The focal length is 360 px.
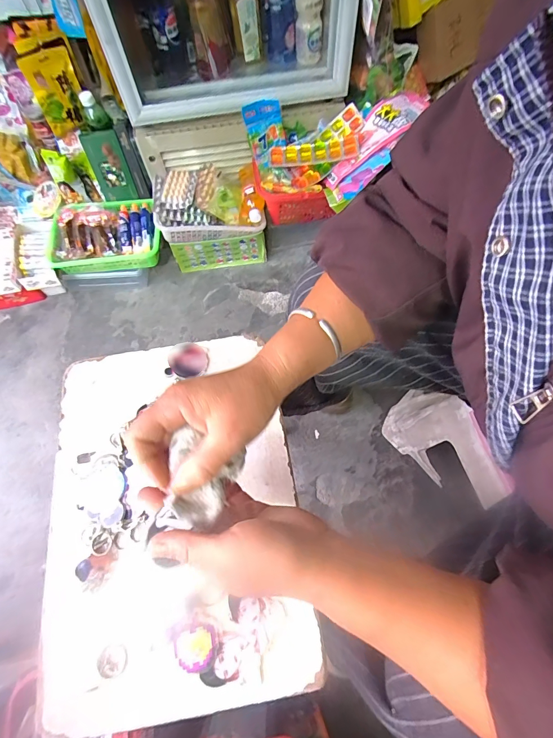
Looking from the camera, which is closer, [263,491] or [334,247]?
[334,247]

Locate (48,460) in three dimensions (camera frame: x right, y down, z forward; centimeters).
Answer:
(-49.0, 19.7, 77.1)

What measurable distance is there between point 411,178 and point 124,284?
86.8 centimetres

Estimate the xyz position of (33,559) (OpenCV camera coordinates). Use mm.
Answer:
(-470, 368, 693)

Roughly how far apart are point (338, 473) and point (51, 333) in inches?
30.63

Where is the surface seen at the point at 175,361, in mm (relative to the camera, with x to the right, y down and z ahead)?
(-114, -9, 405)

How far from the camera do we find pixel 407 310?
0.983ft

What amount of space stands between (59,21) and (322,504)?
1.142 metres

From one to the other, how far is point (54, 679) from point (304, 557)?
250mm

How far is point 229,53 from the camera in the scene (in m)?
0.888

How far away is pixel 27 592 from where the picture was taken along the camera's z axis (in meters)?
0.662

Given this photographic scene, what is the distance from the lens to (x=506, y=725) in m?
0.184

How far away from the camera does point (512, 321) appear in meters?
0.196

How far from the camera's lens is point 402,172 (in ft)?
0.940

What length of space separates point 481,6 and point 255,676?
1.333 metres

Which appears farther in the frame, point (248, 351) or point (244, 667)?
point (248, 351)

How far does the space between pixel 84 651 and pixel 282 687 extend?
0.550 ft

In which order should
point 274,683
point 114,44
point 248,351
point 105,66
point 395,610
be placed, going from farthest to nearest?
point 105,66, point 114,44, point 248,351, point 274,683, point 395,610

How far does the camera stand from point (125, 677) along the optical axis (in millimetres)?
292

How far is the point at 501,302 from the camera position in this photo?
0.198 m

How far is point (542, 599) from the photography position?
213 mm

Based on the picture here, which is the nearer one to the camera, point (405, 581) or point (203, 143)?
point (405, 581)

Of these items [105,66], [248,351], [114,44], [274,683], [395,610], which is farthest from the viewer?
[105,66]
